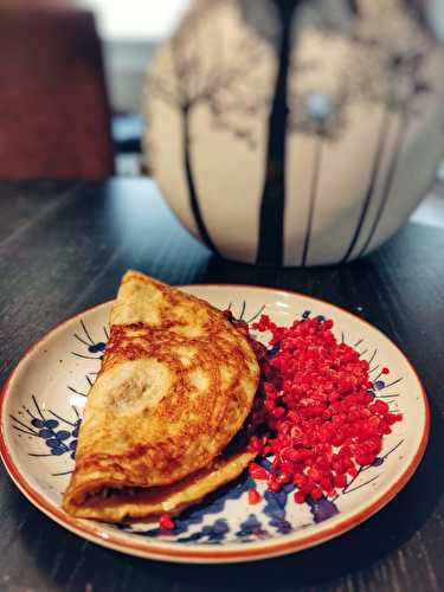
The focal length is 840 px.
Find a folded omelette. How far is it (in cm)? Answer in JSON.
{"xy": [162, 406], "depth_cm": 51.1}
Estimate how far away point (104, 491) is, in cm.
45.8
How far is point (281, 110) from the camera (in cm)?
56.9
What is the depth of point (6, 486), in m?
0.482
